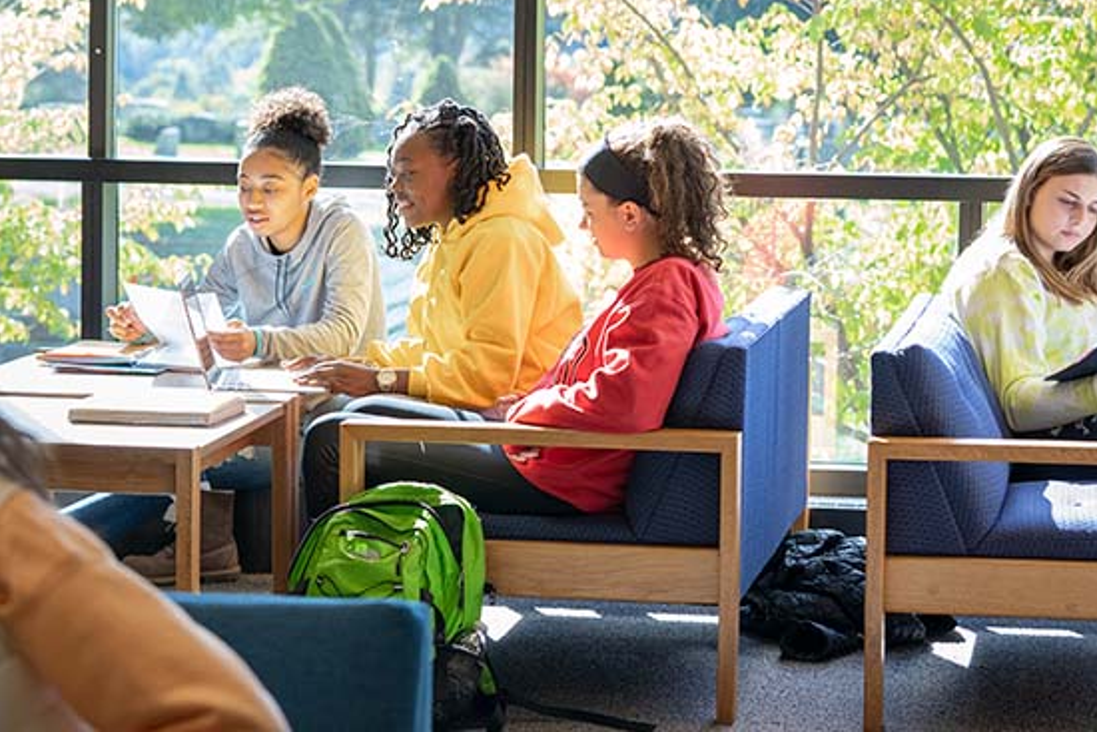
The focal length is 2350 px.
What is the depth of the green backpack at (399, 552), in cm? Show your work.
Endpoints: (292, 565), (486, 565)
Physical size ≈ 33.4 cm
Size in pixels = 486 - 292 = 194 px
Depth = focal length × physical size / size in pixels = 2350 × 33.4 / 194 = 404.6 cm
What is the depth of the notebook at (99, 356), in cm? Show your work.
Endpoints: (38, 362), (163, 366)
Physical size ≈ 26.4 cm
Size in pixels = √((163 - 38)² + (366 - 362)²) = 125 px
Depth = focal length × physical size / size in pixels = 2350 × 26.4 / 125 = 496.3 cm
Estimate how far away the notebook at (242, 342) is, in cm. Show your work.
Endpoints: (186, 316), (324, 390)
Physical size ≈ 31.3 cm
Size in pixels = √((324 - 186)² + (390 - 316)²) = 157 px
Depth = focal length × physical size / size in pixels = 2350 × 31.3 / 157 = 468.5 cm
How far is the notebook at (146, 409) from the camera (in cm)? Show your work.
Endpoints: (73, 405), (244, 410)
Physical size ≈ 30.6 cm
Size in pixels = √((244 - 73)² + (410 - 405)²) = 171 px
Depth = focal length × physical size / size in pixels = 2350 × 30.6 / 171 = 420.5 cm
